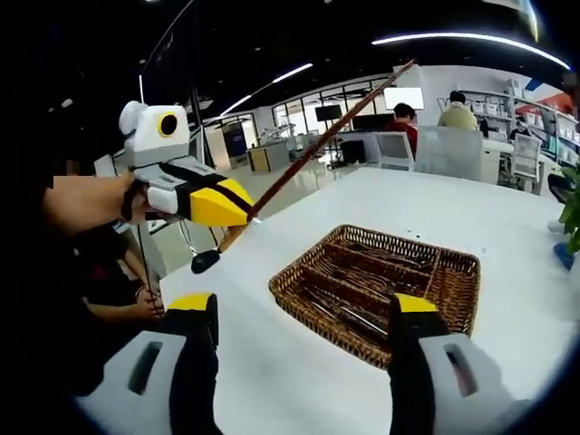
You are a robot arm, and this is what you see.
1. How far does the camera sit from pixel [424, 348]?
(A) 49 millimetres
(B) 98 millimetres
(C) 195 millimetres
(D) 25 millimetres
A
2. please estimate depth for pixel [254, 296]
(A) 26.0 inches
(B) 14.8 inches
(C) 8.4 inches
B
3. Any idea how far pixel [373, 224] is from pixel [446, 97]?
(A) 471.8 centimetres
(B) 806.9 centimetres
A
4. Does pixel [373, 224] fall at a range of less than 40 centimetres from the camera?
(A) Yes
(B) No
B
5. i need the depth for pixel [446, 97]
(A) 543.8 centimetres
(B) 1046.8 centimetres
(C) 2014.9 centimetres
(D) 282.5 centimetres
D
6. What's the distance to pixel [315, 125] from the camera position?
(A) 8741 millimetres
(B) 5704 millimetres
B
